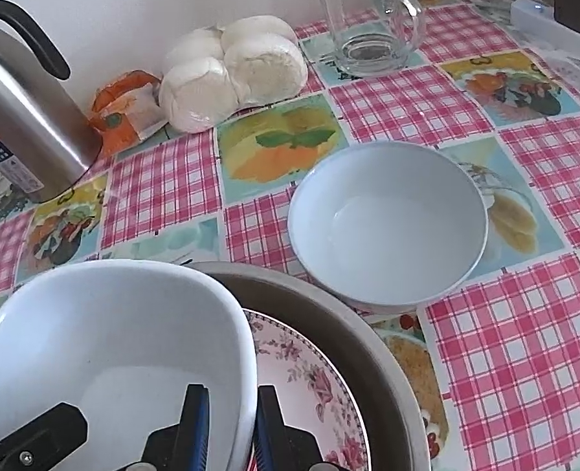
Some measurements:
[request] What distance is there between the checked tablecloth seen at (540, 353) and the spot at (85, 360)? Answer in mm. Roughly is fine.
[reply] 248
[request] If I'm looking through this camera, how far away is the spot at (85, 360)? Answer in mm. Roughly is fine.
[reply] 149
[request] Estimate how far from the lens the checked tablecloth seen at (540, 353) is. Answer in mm. Roughly is fine.
[reply] 200
